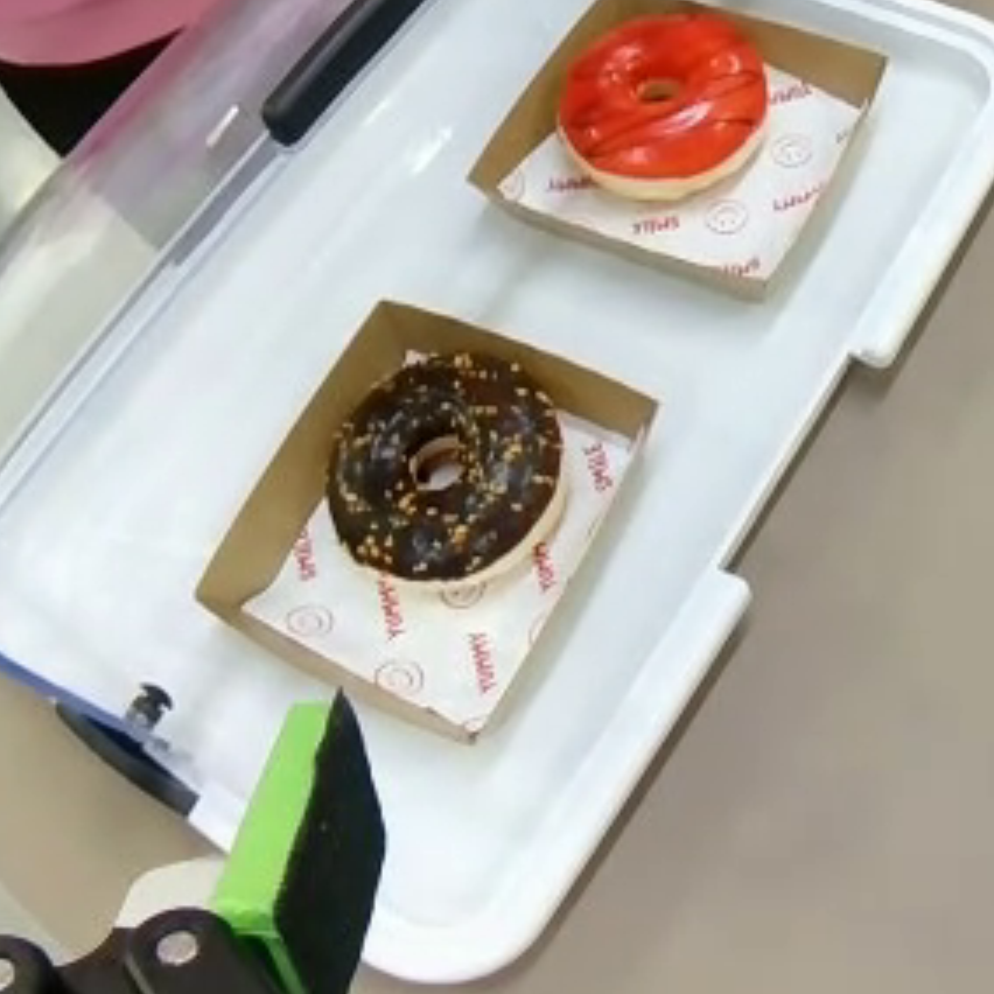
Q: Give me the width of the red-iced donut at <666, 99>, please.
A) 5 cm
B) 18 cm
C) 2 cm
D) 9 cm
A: D
